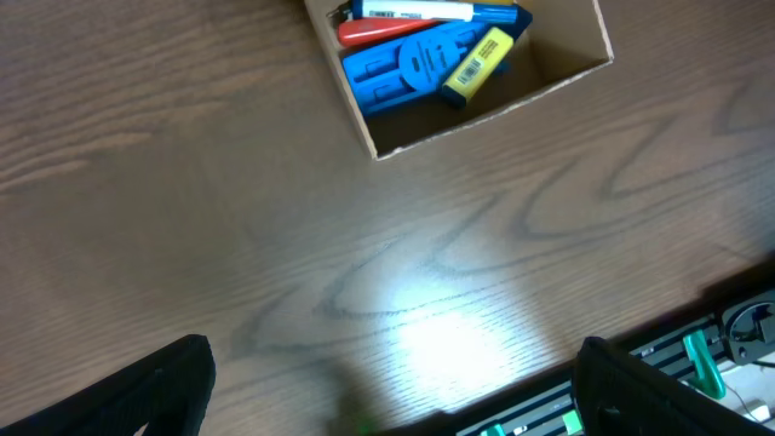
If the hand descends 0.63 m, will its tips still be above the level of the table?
no
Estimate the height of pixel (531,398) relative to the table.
0.017 m
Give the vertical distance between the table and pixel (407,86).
0.023 m
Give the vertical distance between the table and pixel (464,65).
0.041 m
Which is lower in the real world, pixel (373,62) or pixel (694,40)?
pixel (694,40)
